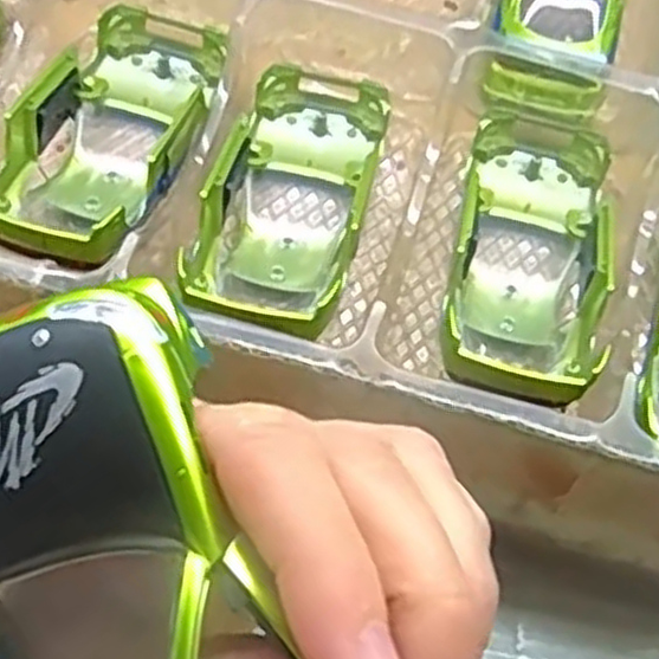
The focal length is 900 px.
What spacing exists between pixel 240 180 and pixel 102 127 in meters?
0.066

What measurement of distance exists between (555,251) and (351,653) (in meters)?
0.270

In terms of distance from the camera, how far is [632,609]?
0.336 metres

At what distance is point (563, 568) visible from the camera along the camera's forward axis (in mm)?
340

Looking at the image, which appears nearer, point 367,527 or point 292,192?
point 367,527

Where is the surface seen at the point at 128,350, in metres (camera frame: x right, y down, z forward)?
(-0.027, 0.003, 0.122)

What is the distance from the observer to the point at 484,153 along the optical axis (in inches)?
14.36

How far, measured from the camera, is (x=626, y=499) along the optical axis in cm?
27.2

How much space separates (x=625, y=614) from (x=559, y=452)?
10.9 cm

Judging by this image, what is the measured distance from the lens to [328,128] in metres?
0.369

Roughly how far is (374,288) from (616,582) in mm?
148

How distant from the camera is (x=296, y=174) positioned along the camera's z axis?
13.99 inches

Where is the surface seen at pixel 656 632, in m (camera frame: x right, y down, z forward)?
(0.125, 0.116, 0.332)

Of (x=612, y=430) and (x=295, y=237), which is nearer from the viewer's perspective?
(x=612, y=430)

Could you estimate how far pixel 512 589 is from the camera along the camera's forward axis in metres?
0.333

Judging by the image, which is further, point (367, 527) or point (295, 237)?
point (295, 237)

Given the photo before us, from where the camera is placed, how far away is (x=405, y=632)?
0.374 ft

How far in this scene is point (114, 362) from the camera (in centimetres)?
12.2

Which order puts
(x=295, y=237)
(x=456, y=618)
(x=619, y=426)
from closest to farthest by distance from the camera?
(x=456, y=618)
(x=619, y=426)
(x=295, y=237)

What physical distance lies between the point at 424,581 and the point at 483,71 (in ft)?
0.971

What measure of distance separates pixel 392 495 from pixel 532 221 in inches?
9.55

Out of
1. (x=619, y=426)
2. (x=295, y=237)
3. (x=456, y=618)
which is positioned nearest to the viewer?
(x=456, y=618)

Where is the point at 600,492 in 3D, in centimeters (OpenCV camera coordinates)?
(8.4, 5.1, 27.3)
